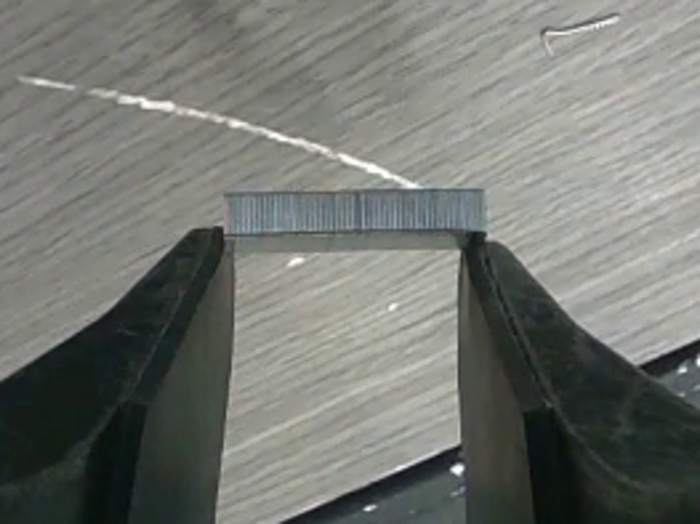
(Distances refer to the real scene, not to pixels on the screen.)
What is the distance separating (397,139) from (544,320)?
0.260 feet

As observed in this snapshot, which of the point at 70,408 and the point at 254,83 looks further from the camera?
the point at 254,83

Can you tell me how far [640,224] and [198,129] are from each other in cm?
8.7

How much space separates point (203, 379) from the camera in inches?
4.67

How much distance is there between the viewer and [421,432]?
23.7 centimetres

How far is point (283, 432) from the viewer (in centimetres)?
23.1

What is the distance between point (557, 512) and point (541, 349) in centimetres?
2.7

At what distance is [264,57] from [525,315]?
7.7 cm

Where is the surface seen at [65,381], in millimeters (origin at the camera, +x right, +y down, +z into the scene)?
(-25, 10, 92)

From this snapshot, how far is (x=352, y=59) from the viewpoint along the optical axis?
17.0cm

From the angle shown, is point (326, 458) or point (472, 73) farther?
point (326, 458)

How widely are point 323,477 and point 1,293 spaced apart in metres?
0.087

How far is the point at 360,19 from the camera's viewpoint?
0.166m

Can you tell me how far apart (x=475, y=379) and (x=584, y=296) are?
10.0 cm

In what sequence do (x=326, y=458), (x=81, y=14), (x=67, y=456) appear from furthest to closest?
(x=326, y=458) → (x=81, y=14) → (x=67, y=456)

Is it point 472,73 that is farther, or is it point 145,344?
point 472,73

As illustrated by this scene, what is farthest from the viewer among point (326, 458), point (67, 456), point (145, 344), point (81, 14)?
point (326, 458)

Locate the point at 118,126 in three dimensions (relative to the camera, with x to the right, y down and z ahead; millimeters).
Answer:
(-39, -23, 174)

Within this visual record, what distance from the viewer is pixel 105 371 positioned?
3.72 inches

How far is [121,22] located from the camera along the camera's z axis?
6.34 inches

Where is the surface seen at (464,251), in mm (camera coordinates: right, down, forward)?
(15, -2, 140)

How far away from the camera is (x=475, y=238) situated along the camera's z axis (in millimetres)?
141

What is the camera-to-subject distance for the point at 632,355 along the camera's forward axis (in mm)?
228
